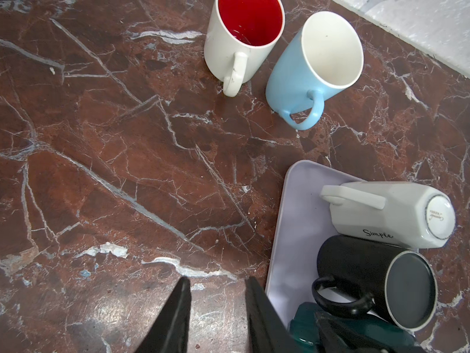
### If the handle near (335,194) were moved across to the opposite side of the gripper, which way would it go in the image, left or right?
left

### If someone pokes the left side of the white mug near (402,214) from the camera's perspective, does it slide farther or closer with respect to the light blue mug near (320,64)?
farther

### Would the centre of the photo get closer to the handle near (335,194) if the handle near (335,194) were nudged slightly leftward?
yes

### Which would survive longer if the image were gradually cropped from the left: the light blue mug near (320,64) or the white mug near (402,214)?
the white mug

